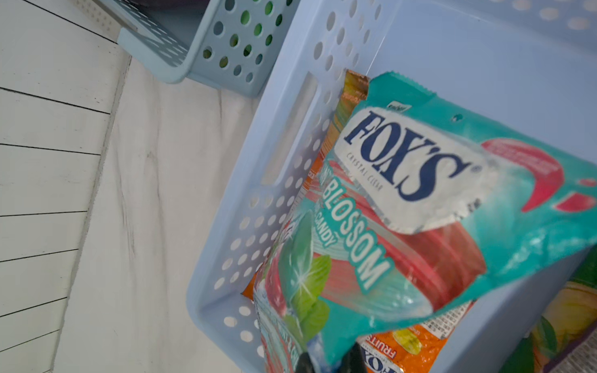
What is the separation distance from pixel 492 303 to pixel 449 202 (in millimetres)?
150

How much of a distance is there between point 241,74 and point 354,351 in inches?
7.43

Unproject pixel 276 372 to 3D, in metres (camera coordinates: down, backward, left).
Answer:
(0.060, -0.089, 0.007)

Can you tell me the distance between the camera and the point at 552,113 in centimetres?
15.8

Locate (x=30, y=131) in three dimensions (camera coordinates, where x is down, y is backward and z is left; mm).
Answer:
(-48, -283, 259)

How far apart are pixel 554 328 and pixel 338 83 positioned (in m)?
0.187

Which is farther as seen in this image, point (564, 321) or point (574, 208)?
point (564, 321)

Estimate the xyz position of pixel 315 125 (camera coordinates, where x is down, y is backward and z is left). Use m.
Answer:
(-0.035, -0.175, -0.012)

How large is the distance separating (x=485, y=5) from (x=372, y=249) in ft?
0.567

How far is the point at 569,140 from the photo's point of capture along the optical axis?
15.3 cm

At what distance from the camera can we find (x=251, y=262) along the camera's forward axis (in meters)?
0.197

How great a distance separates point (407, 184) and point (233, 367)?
0.261 metres

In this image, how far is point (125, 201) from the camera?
1.022ft

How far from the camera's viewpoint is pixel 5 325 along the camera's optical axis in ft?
1.141

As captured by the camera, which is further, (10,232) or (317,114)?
(10,232)

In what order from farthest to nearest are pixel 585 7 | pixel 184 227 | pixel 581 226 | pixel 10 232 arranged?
pixel 10 232
pixel 184 227
pixel 585 7
pixel 581 226

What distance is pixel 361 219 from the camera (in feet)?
0.273

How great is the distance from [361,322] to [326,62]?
0.131m

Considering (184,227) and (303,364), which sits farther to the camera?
(184,227)

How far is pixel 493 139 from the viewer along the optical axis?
0.260 feet

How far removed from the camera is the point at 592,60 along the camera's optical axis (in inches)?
5.93

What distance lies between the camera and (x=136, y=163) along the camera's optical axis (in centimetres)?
30.2

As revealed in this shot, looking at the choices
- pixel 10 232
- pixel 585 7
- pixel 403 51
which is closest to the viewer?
pixel 585 7
